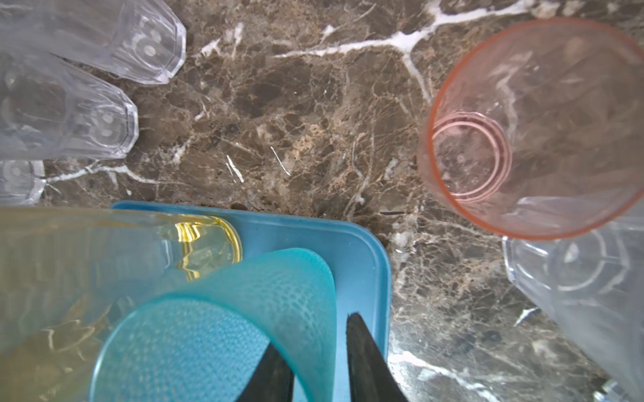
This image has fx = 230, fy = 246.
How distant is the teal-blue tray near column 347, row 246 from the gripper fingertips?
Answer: 8.1 cm
